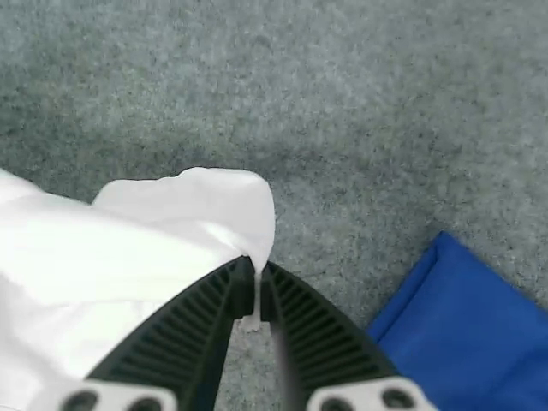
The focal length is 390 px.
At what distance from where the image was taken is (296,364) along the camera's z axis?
0.284ft

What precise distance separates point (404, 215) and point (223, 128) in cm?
14.5

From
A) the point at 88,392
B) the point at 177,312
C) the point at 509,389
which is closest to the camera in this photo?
the point at 88,392

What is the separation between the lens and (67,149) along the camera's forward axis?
0.27m

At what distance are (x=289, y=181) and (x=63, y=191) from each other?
0.512 ft

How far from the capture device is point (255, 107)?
0.28m

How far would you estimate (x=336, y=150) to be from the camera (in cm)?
28.4

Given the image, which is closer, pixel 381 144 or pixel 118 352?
pixel 118 352

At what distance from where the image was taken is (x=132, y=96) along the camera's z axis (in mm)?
276

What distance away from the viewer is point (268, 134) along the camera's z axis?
281mm

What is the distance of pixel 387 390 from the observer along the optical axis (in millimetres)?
75

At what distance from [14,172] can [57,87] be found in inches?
2.57

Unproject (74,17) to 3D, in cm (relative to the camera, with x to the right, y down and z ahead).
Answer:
(-13.9, -13.1, 27.7)

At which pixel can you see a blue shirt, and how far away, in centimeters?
(466, 334), 26.0 centimeters

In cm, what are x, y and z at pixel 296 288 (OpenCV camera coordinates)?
(0.8, 2.6, 11.7)

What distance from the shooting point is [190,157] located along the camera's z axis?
0.28 meters

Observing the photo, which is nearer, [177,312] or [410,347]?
[177,312]

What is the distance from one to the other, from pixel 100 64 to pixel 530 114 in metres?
0.32
